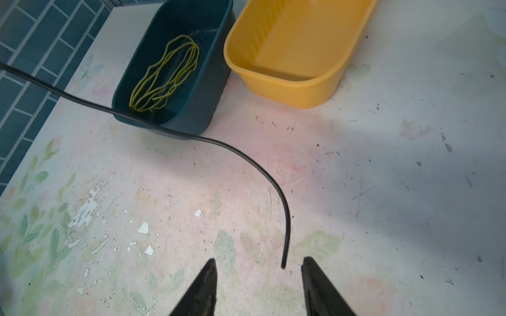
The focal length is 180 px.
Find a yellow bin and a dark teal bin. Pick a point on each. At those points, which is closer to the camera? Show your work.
Yellow bin: at (292, 41), depth ≈ 28.9 cm
Dark teal bin: at (203, 19), depth ≈ 34.2 cm
Compare the depths: 28.9 < 34.2
Closer to the camera: yellow bin
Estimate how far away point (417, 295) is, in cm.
16.6
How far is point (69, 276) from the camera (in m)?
0.305
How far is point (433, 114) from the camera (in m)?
0.203
